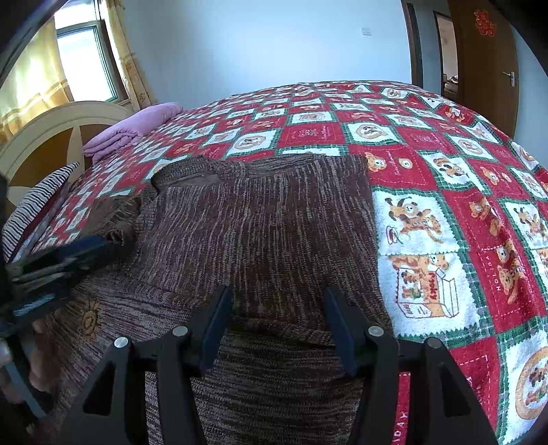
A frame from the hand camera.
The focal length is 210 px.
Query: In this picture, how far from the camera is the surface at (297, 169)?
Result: Roughly 20.3cm
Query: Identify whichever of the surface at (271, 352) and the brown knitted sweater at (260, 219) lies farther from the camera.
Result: The brown knitted sweater at (260, 219)
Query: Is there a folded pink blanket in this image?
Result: Yes
